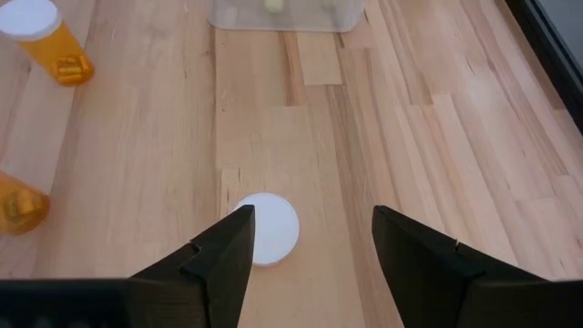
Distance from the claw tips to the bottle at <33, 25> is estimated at 28.5 cm.
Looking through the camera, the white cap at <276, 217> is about 18.6 cm away.
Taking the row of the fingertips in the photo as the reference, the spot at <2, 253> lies below it.
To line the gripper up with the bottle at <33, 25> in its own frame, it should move 21.8 cm to the left and 7.9 cm up.
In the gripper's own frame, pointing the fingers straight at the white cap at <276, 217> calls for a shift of 1.9 cm to the left and 3.9 cm down.
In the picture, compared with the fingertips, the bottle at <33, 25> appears higher.
